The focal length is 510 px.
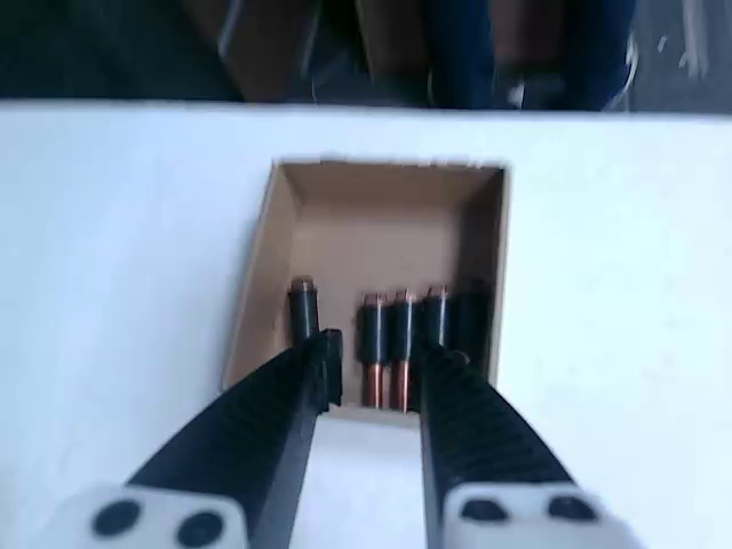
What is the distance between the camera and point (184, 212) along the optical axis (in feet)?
1.317

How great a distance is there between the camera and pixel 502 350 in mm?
320

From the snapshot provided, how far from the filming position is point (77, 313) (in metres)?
0.383

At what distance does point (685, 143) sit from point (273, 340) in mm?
308

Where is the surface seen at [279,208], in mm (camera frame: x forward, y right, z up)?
(344, -65, 44)

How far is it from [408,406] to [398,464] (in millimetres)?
34

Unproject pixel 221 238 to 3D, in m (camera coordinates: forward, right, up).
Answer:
(0.387, -0.116, 0.027)

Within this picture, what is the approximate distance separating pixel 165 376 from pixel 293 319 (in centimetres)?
9.8

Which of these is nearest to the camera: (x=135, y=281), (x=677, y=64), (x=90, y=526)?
(x=90, y=526)

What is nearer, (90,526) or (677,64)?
(90,526)

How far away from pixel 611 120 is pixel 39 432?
1.478 ft

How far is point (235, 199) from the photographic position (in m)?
0.398

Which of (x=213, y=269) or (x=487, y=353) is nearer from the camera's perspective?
(x=487, y=353)

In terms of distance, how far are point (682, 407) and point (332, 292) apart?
8.68 inches

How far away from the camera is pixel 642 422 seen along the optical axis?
29.1 cm

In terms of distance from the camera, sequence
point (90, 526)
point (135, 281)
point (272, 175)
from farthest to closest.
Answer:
point (135, 281) → point (272, 175) → point (90, 526)

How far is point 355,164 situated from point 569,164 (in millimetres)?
151

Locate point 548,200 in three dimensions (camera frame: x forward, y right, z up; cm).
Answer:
(35.3, 11.7, 5.1)

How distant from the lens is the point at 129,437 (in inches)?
13.32

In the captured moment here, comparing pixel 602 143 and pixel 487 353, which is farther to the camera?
pixel 602 143

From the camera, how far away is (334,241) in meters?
0.367

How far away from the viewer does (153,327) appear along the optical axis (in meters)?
0.367

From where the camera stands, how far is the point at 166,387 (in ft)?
1.142
